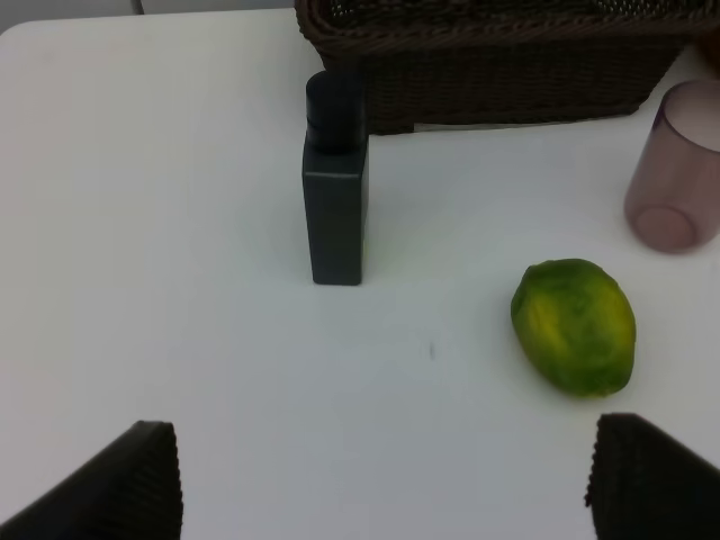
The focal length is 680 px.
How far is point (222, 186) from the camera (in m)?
0.519
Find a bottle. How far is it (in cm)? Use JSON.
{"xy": [334, 186], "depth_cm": 36.8}
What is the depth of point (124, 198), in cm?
51.2
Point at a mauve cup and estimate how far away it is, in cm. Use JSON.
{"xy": [675, 169], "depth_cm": 41.7}
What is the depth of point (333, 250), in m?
0.423
